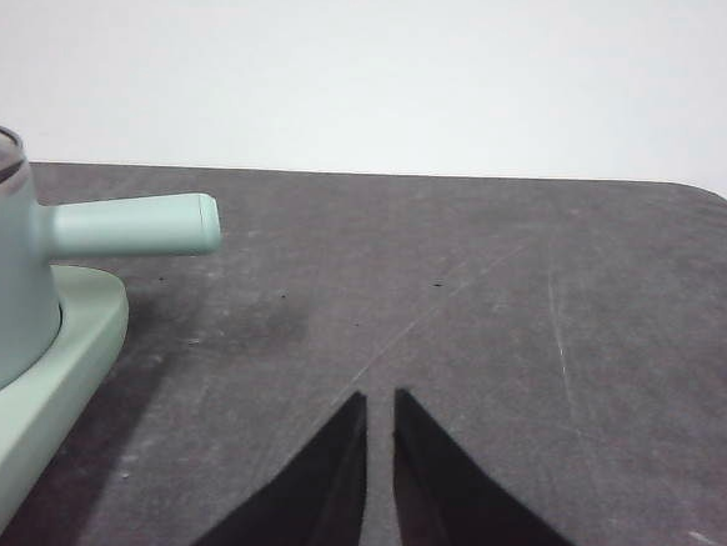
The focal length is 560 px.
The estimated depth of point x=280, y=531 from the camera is 3 inches.
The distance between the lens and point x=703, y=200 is 26 inches.
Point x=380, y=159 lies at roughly 28 inches from the camera.
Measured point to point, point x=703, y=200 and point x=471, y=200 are 11 inches apart.
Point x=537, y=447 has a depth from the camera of 12 inches.
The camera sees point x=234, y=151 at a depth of 28 inches.
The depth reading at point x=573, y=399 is 13 inches.
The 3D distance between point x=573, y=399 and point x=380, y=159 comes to 17 inches.
